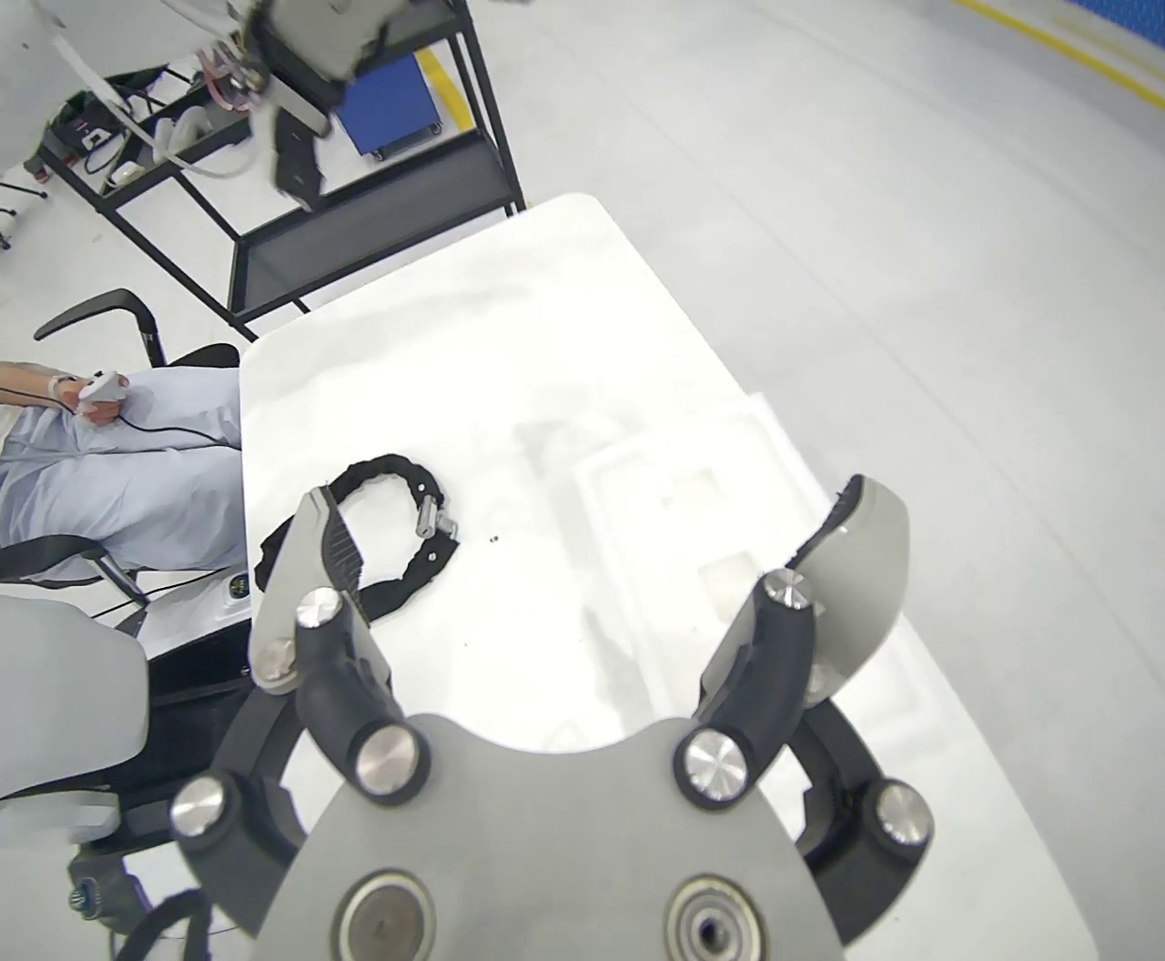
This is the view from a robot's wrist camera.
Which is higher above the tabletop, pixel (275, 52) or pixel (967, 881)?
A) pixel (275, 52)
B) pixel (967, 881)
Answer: A
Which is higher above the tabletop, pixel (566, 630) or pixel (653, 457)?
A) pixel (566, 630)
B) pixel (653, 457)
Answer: B
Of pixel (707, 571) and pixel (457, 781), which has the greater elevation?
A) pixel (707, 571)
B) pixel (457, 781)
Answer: B
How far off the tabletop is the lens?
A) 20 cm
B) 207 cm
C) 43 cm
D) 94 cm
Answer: C
